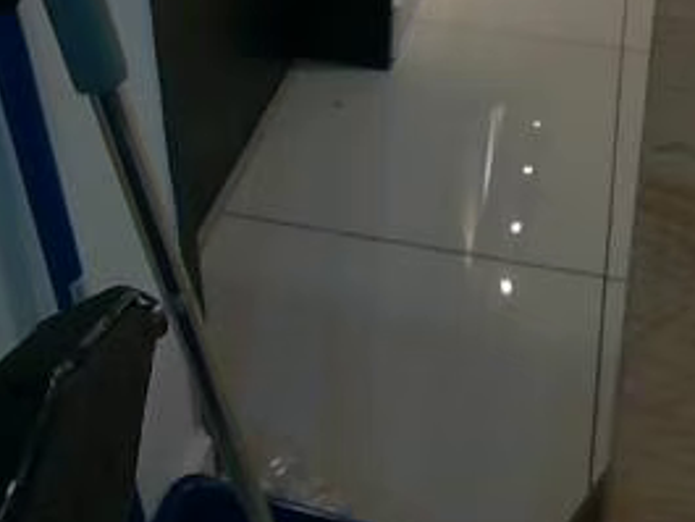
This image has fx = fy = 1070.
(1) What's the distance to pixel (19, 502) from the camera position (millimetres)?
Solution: 75 millimetres
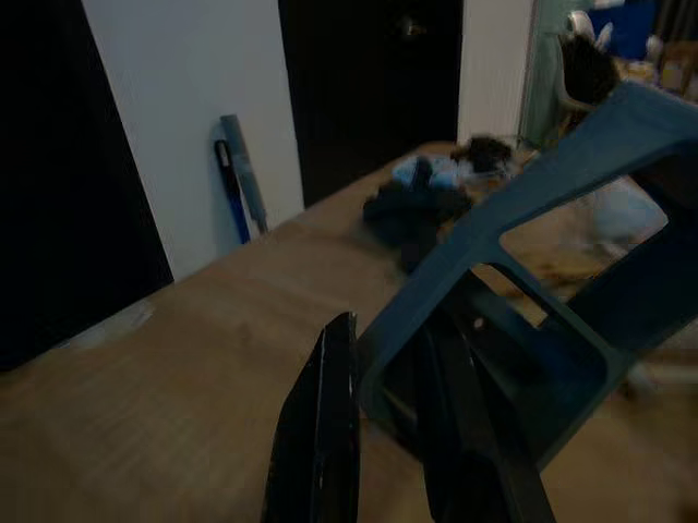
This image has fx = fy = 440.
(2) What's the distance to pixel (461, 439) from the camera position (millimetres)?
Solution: 67 millimetres
